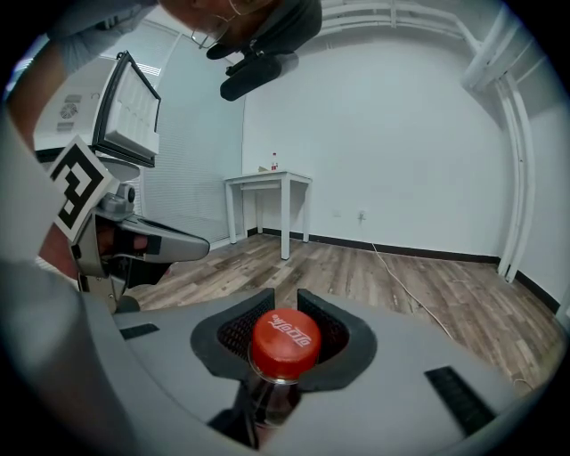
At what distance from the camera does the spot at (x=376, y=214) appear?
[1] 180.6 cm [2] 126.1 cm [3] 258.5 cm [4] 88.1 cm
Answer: [2] 126.1 cm
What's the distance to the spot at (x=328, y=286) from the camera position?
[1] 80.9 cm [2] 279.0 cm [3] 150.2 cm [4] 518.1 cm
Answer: [1] 80.9 cm
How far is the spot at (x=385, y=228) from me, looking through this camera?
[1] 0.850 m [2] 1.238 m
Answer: [2] 1.238 m
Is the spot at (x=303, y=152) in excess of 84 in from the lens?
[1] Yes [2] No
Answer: [2] No
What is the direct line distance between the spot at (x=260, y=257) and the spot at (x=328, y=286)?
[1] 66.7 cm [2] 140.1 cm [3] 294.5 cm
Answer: [1] 66.7 cm
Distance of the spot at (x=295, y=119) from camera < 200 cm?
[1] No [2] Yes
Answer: [2] Yes
